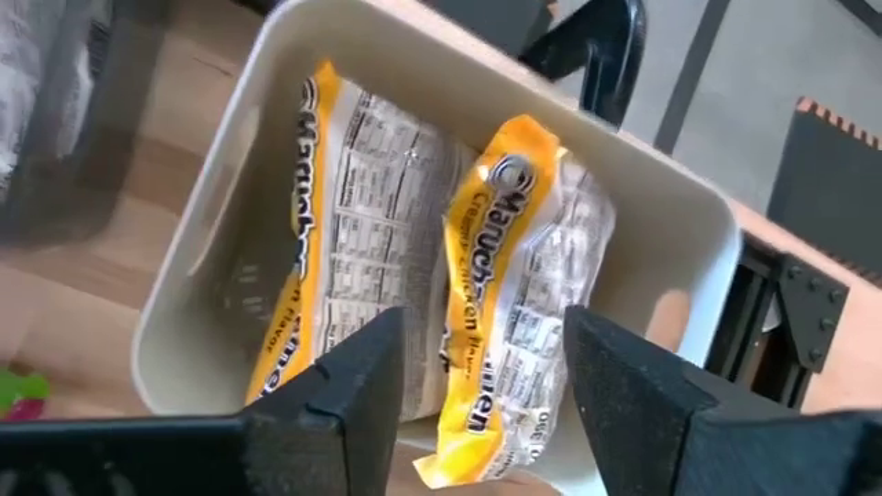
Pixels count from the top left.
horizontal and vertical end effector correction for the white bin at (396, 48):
0.029 m left, 0.067 m up.
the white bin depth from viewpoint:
0.154 m.
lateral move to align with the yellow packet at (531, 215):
0.017 m right.
